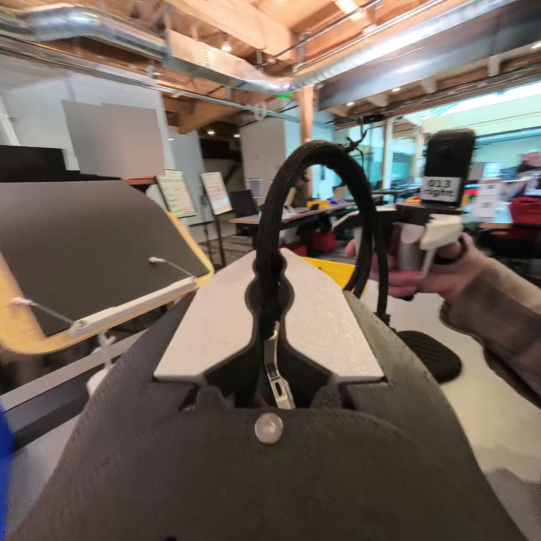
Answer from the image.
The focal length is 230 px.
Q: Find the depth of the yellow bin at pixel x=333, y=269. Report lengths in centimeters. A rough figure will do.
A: 72
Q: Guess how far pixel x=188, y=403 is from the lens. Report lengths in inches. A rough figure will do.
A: 2
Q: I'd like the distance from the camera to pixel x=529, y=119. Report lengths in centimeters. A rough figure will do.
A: 459
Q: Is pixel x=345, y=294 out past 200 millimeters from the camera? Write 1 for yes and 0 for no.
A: 0
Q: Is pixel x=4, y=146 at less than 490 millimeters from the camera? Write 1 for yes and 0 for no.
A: 0
